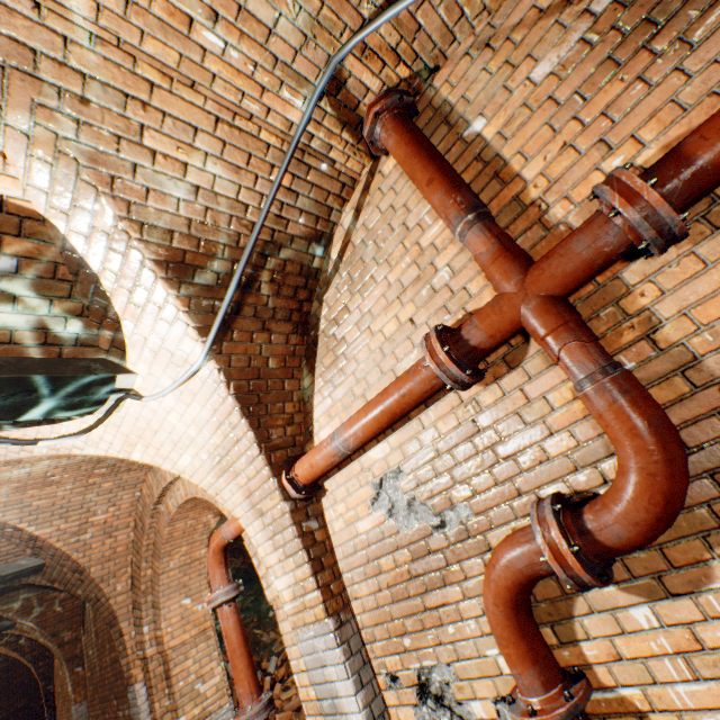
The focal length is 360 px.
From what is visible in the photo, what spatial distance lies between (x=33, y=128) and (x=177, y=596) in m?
6.16

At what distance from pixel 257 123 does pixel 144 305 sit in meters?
1.27

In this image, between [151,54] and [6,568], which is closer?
[151,54]

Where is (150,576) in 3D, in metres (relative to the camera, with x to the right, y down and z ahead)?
(-3.19, 3.29, 5.47)

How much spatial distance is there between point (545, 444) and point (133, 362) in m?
2.70

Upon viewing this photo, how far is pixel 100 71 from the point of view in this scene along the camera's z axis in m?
1.54

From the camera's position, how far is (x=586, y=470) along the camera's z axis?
1.65 meters

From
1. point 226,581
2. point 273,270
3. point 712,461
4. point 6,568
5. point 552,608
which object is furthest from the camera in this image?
point 6,568

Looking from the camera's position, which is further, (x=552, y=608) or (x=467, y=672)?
(x=467, y=672)

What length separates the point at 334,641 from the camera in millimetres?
2453

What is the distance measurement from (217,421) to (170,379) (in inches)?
18.0

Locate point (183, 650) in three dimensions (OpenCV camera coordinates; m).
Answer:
(-2.57, 4.24, 5.25)

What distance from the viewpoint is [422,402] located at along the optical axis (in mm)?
2127

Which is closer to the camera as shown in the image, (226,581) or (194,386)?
(194,386)

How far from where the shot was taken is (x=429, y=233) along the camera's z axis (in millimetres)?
2230

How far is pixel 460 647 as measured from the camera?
205cm

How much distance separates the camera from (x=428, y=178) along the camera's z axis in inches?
79.0

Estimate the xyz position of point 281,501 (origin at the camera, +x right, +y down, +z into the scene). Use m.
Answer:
(-0.59, 1.06, 2.71)

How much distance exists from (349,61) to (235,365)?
1.97m

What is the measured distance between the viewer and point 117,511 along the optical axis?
538cm

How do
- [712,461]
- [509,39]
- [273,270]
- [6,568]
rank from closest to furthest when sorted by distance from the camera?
[712,461], [509,39], [273,270], [6,568]

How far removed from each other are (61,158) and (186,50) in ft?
2.49

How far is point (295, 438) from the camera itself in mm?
2947
